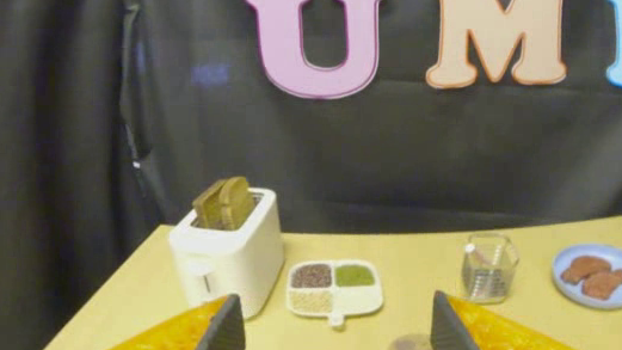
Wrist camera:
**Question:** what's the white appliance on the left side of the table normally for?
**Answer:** toasting bread

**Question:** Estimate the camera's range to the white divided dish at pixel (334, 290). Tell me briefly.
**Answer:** About 0.595 metres.

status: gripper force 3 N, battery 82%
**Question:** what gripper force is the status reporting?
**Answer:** Gripper force is 3 N.

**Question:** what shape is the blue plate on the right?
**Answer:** round

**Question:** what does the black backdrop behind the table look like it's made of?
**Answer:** It looks like fabric.

